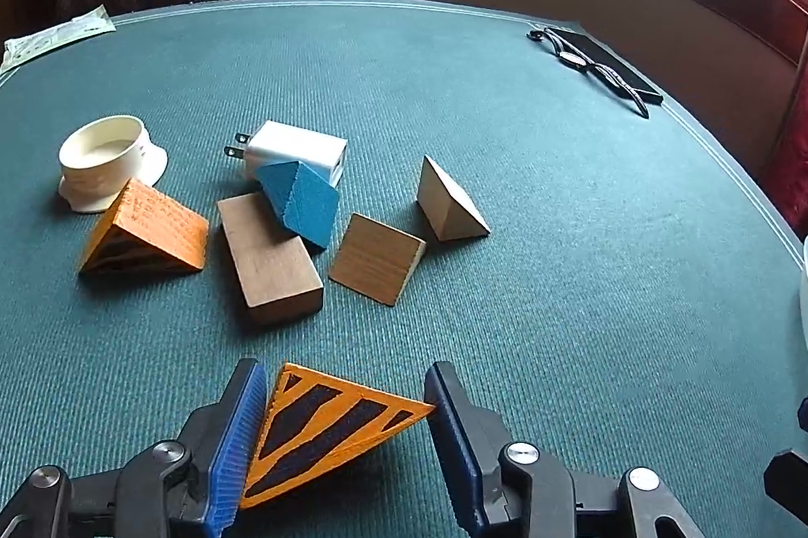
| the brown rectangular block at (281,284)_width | 2.7cm |
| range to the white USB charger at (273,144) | 19.2cm |
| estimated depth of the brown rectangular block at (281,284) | 15.1cm |
